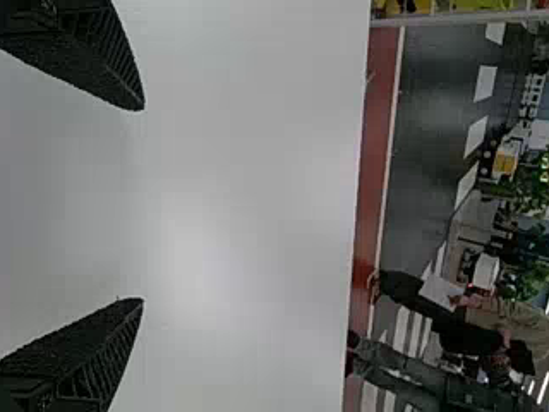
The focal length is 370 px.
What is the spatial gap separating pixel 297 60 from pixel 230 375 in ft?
1.17

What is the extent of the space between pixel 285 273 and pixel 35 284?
0.951ft

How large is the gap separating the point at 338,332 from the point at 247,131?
44.3cm

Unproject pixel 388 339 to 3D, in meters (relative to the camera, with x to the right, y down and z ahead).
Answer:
(1.329, 1.549, 4.259)

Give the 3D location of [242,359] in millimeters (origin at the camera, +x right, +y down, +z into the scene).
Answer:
(-37, 180, 438)

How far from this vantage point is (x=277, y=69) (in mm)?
370

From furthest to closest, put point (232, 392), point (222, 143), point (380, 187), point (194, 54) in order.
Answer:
1. point (380, 187)
2. point (232, 392)
3. point (222, 143)
4. point (194, 54)

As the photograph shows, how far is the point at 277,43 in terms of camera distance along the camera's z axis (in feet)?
1.19

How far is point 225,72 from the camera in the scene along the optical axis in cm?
31.8

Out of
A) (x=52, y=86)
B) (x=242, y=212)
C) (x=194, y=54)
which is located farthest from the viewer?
(x=242, y=212)

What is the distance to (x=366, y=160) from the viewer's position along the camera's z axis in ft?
9.12

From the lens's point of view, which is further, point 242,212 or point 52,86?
point 242,212

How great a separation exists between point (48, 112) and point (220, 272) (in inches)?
8.20

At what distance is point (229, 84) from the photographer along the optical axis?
1.061ft

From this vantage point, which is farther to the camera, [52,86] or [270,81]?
[270,81]

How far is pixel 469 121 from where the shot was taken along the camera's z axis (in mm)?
5203

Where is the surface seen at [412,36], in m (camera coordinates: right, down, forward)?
(1.125, -1.377, 2.952)

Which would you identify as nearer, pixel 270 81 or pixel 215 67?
pixel 215 67

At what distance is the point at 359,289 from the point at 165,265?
3.12m

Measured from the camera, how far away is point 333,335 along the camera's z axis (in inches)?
25.25

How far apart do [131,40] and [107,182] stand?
3.76 inches

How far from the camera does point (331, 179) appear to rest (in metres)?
0.52

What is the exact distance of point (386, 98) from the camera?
9.268 feet
